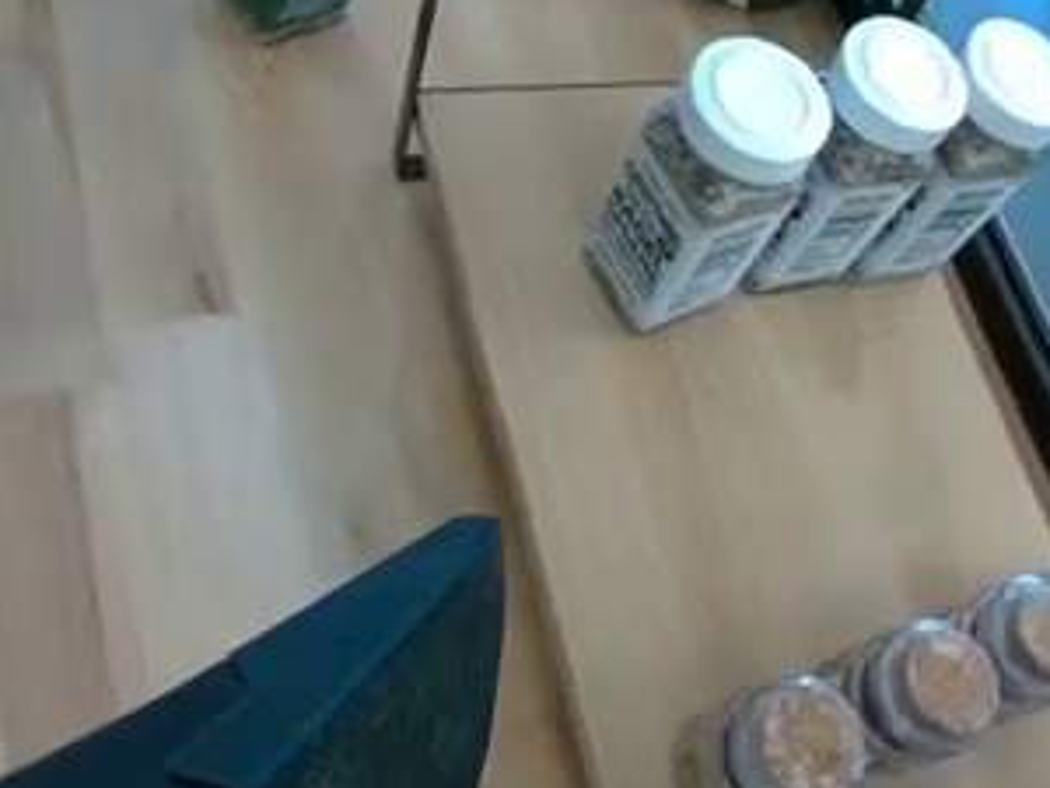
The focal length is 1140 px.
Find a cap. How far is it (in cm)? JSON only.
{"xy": [750, 99], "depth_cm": 32.9}
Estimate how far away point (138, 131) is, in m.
0.424
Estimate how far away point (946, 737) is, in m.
0.321
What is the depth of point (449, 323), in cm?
43.3
